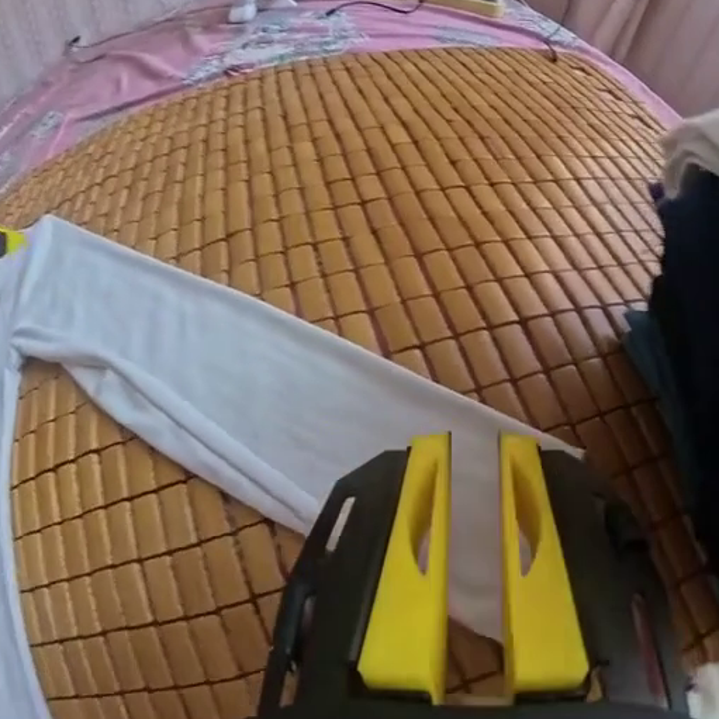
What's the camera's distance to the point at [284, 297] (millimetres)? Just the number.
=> 325
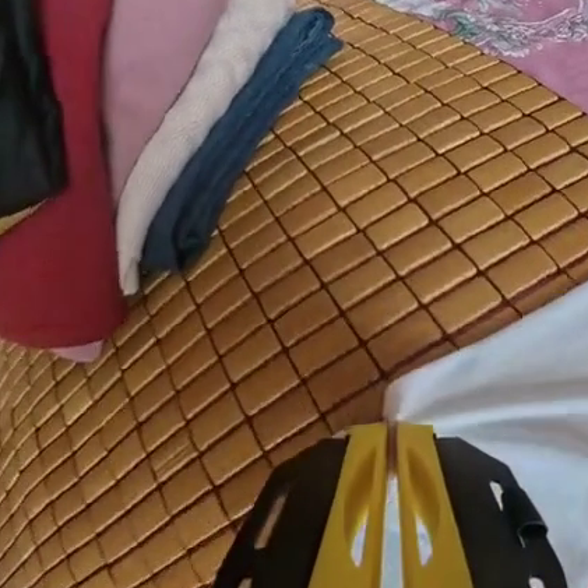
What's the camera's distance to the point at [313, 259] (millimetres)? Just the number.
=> 305
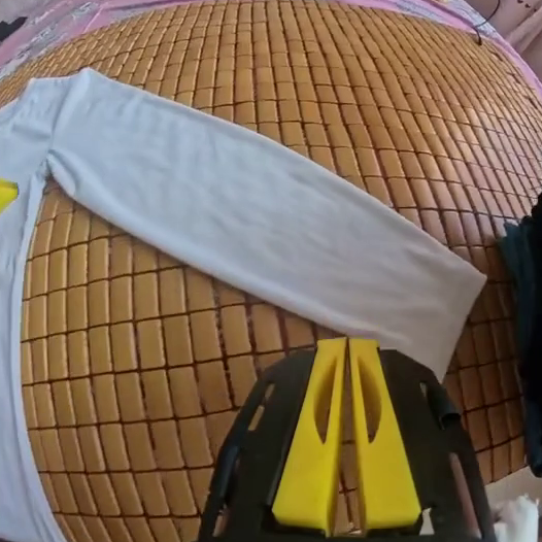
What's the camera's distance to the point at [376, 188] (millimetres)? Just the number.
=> 298
